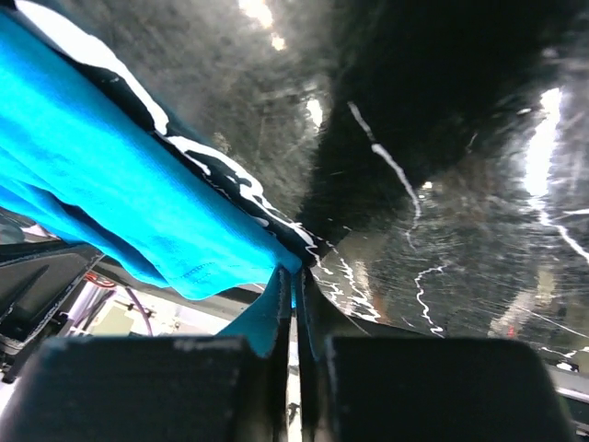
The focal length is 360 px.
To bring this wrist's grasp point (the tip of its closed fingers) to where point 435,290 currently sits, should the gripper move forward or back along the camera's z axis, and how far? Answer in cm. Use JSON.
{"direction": "back", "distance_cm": 2.9}

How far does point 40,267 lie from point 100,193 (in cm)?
15.9

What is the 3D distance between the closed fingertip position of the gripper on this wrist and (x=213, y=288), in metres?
0.058

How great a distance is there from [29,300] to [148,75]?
0.255m

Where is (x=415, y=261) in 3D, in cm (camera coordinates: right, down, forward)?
(3.4, 1.1, 10.5)

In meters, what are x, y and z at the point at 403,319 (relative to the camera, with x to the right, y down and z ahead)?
(0.049, 0.044, 0.166)

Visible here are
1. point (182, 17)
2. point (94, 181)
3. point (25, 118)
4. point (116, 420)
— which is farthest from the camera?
point (94, 181)

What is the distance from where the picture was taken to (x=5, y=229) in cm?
36.3

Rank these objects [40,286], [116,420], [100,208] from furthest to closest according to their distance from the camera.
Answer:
[40,286] → [100,208] → [116,420]

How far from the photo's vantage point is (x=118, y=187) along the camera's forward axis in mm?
123

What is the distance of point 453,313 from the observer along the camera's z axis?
0.134m

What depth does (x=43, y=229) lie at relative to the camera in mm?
345

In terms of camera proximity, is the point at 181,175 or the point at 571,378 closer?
the point at 181,175

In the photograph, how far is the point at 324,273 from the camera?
14.7 cm

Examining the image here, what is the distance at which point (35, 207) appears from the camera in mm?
196

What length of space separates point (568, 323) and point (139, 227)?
0.527 feet

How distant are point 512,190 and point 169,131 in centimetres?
7.6

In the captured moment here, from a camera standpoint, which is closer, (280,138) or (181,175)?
(280,138)

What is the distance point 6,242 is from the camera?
0.379 m

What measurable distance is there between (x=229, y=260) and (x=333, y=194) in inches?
3.02

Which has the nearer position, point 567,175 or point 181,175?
point 567,175

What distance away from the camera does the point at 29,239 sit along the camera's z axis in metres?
0.392

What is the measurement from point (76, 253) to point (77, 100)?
8.66 inches

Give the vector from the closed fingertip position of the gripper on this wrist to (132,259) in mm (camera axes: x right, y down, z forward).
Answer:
(-94, 0, 57)

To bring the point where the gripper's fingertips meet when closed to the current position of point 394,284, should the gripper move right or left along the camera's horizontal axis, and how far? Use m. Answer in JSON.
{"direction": "right", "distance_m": 0.036}

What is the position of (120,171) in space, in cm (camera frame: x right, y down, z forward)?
(-5.4, -1.6, 10.8)

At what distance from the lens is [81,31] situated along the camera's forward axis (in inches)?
2.64
